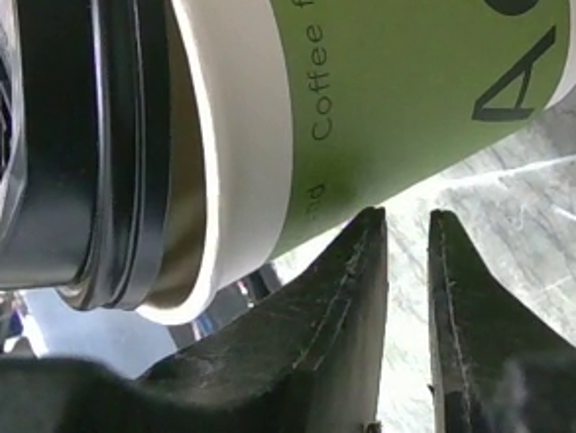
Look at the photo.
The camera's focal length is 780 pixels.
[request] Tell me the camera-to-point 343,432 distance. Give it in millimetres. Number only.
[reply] 99
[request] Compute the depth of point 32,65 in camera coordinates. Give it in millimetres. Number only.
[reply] 106
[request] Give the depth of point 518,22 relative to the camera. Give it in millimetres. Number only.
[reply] 152
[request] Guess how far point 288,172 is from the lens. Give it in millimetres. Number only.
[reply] 122
